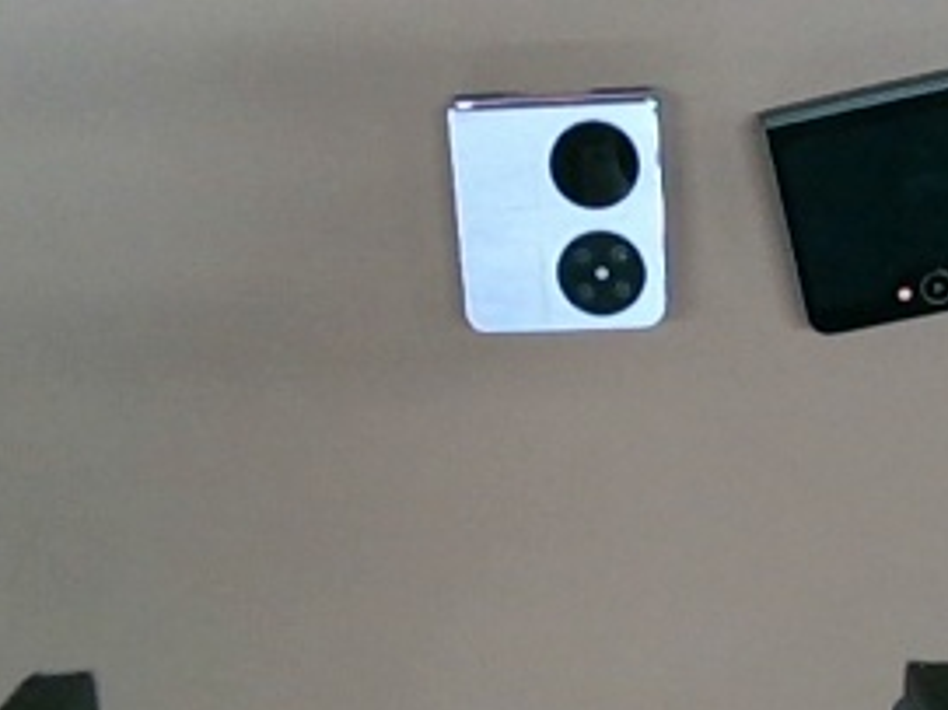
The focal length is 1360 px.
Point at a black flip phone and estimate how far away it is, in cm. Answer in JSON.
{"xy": [883, 204], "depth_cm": 47.4}
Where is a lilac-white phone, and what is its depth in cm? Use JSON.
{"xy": [561, 211], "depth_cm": 48.3}
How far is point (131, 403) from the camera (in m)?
0.527
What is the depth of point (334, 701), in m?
0.549
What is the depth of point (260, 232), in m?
0.508
